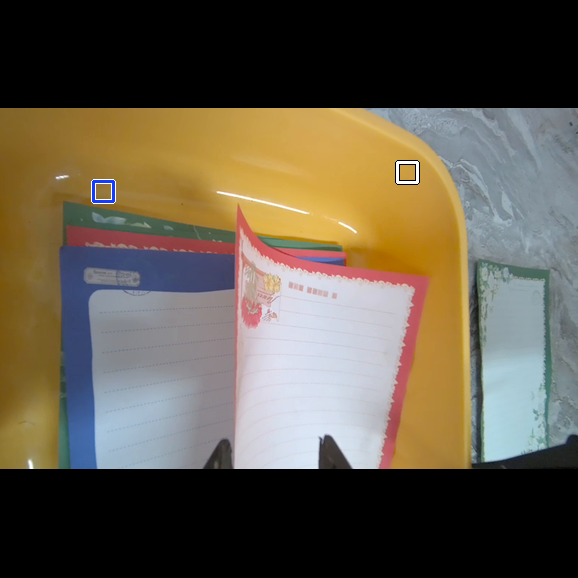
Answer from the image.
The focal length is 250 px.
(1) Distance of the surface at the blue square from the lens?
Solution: Around 0.124 meters.
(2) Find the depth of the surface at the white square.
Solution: Depth: 0.150 meters.
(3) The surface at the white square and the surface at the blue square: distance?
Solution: Just about 0.165 meters.
